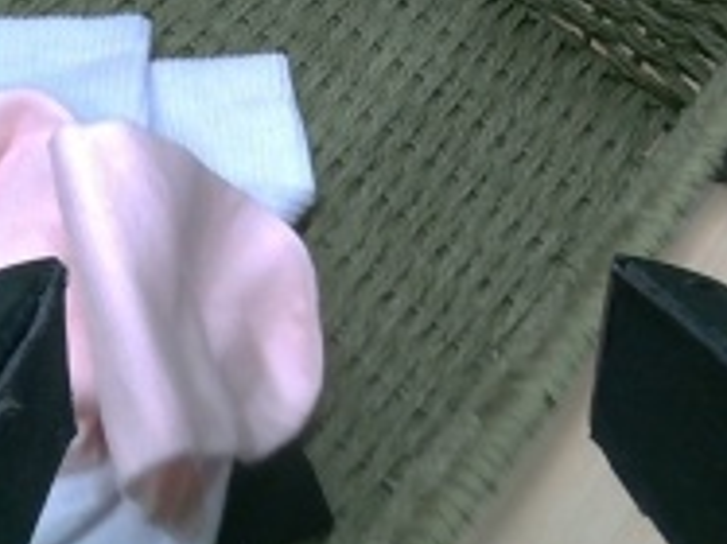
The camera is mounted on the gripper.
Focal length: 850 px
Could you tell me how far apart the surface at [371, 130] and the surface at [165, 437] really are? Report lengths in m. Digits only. 0.163
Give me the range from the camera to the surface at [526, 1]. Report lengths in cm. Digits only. 34.1
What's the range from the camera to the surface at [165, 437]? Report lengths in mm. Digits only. 166
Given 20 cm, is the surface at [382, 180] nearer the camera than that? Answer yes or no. No
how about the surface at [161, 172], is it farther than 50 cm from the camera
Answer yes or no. No
